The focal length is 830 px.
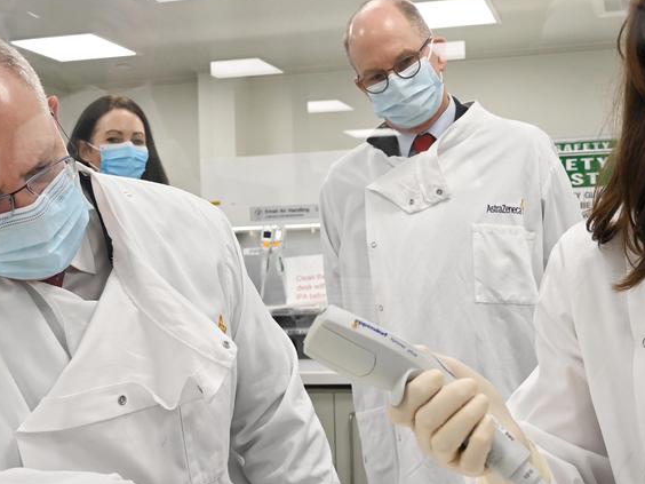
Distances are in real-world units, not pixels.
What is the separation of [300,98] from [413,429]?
2.45ft

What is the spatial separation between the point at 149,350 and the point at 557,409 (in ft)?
2.03

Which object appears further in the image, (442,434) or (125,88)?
(125,88)

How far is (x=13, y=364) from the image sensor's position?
4.24ft

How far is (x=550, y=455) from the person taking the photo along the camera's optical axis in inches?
40.4

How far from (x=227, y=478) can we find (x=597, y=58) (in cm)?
88

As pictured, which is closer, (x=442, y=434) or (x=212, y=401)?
(x=442, y=434)

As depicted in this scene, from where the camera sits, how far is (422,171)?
1.43 m

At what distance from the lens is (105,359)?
1291mm

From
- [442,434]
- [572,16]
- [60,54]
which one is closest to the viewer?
[442,434]

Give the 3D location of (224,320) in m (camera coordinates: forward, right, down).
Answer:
(1.44, -0.16, 0.13)

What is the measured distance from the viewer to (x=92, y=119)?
1.59m

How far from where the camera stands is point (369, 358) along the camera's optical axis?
0.90 metres

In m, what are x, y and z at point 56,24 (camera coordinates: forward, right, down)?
(1.57, -0.49, -0.40)

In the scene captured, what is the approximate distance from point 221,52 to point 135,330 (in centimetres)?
54

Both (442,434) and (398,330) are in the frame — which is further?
(398,330)

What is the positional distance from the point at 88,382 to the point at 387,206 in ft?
1.82

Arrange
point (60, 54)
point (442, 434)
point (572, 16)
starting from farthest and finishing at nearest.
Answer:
point (60, 54) > point (572, 16) > point (442, 434)

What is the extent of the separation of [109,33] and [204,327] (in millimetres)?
621

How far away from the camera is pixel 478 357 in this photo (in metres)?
1.40

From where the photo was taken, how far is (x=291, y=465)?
1.45 metres

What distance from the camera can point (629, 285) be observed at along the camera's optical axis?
99 centimetres

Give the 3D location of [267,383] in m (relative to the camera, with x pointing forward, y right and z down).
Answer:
(1.48, -0.09, 0.24)
